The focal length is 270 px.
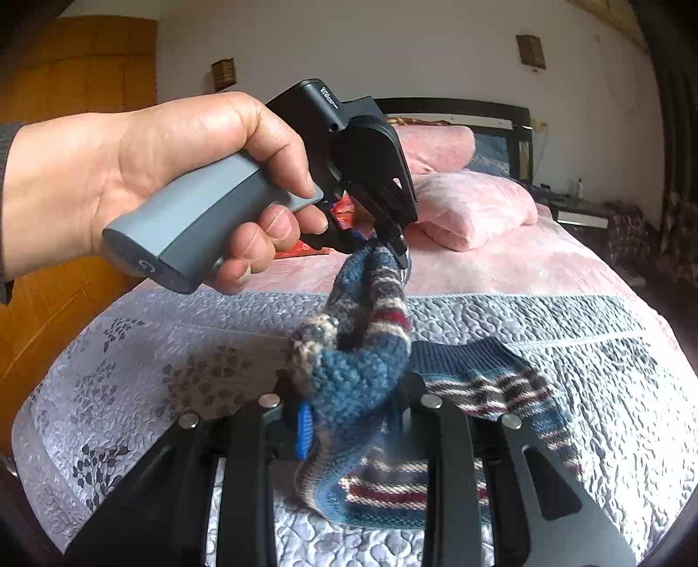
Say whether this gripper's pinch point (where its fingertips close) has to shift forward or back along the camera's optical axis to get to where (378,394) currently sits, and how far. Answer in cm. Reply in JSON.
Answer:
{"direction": "back", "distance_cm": 4.1}

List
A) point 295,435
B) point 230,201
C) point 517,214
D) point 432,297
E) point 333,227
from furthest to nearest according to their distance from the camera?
1. point 517,214
2. point 432,297
3. point 333,227
4. point 230,201
5. point 295,435

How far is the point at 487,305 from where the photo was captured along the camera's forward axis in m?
0.48

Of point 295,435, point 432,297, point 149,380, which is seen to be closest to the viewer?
point 295,435

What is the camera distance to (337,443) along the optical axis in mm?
91

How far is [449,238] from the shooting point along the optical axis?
0.71 meters

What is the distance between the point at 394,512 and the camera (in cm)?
19.7

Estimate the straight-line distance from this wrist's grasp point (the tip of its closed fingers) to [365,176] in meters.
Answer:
0.11

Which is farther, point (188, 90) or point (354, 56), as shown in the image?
point (188, 90)

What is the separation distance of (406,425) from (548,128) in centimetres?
202.0

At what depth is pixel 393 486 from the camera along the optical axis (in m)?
0.22

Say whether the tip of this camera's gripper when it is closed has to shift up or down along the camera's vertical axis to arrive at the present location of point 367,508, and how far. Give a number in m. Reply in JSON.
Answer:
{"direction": "down", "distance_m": 0.192}

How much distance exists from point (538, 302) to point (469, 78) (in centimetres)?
153.2

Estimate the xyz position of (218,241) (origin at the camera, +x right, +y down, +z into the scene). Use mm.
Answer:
(-53, -18, 96)

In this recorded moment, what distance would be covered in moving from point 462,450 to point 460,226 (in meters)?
0.69

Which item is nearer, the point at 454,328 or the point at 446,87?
the point at 454,328

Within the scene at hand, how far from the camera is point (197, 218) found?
0.09 meters

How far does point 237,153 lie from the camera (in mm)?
100

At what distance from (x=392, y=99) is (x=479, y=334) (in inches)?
59.77

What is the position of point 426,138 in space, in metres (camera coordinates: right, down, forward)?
(0.279, -0.544, 0.848)

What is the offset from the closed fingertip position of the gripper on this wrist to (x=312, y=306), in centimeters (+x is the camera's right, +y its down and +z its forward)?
(-8.3, 0.6, 42.7)

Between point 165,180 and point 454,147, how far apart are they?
3.420ft

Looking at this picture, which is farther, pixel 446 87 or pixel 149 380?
pixel 446 87

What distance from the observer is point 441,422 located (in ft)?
0.22

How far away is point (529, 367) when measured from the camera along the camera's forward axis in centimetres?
31.3

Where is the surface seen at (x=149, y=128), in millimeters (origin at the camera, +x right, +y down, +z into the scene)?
(-73, -57, 63)

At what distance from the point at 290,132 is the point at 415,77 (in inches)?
67.55
